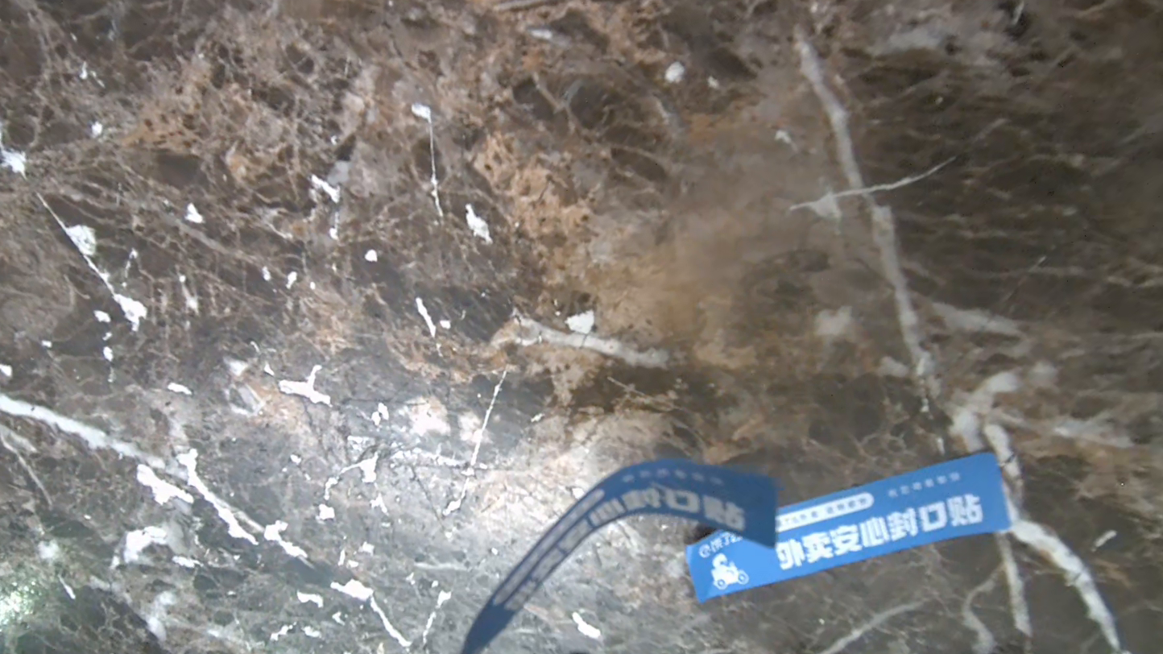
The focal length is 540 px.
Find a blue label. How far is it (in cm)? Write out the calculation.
Location: (926, 507)
Edge pixels: (838, 493), (855, 562)
Size in pixels = sqrt((855 - 838)^2 + (562 - 493)^2) = 71 px
True size: about 1.9 cm
Depth = focal length * true size / size in pixels = 540 * 1.9 / 71 = 14.5 cm
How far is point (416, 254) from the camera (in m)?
0.144
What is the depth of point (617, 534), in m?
0.155
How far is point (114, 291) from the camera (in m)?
0.159
